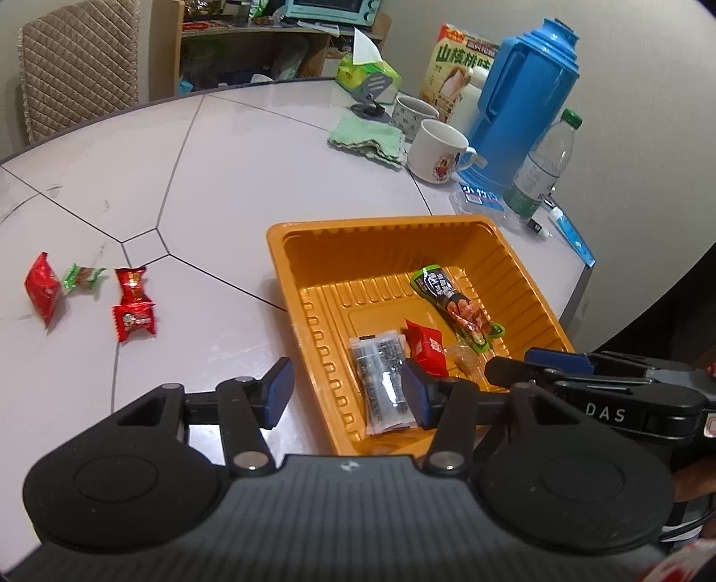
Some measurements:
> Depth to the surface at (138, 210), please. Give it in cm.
33 centimetres
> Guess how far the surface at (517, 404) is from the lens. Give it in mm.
79 millimetres
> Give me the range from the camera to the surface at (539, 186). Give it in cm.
44 centimetres
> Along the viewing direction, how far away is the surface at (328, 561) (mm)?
36 millimetres
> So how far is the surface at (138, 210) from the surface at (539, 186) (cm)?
55 centimetres
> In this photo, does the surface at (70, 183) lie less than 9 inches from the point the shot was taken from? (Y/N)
N
